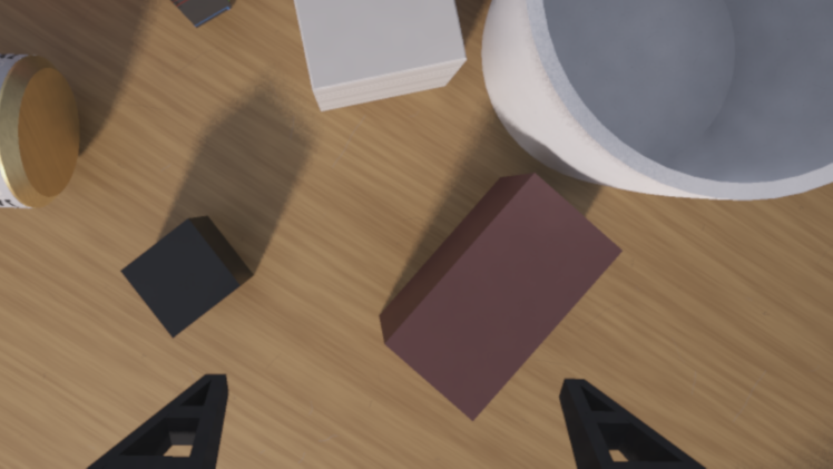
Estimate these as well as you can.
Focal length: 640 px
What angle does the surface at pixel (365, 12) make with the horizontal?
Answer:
0 degrees
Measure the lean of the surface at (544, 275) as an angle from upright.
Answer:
90 degrees
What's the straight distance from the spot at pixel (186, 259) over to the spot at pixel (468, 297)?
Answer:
97 millimetres
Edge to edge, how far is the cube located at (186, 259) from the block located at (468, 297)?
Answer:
52 millimetres
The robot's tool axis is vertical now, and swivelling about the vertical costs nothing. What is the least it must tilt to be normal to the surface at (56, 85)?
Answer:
90 degrees
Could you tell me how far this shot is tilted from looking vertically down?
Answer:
7 degrees
